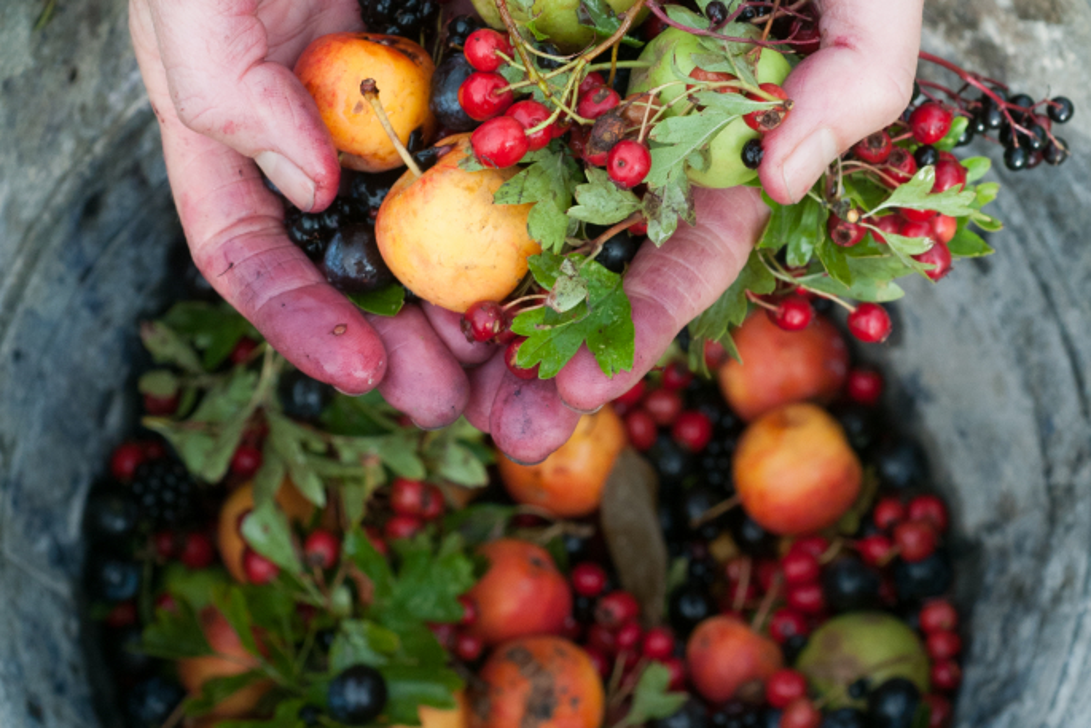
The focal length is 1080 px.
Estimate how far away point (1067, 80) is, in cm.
26.4
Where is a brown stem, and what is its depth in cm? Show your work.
Location: (386, 123)
Endpoints: (363, 80), (418, 176)
Size in the image = √((418 − 363)² + (176 − 80)²) = 111 px
True size ≈ 2.3 cm
Depth = focal length × true size ÷ size in the image = 1080 × 2.3 ÷ 111 = 22.4 cm
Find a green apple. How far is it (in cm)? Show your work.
Location: (862, 655)
Endpoints: (797, 663), (922, 647)
Size in the image = √((922 − 797)² + (663 − 647)²) = 126 px
True size ≈ 3.9 cm
Depth = focal length × true size ÷ size in the image = 1080 × 3.9 ÷ 126 = 33.4 cm
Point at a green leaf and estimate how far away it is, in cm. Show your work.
Location: (578, 322)
Endpoints: (513, 330), (631, 316)
Size in the image = √((631 − 513)² + (330 − 316)²) = 119 px
True size ≈ 2.5 cm
Depth = focal length × true size ÷ size in the image = 1080 × 2.5 ÷ 119 = 22.7 cm
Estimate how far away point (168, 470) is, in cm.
34.9
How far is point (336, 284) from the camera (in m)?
0.249
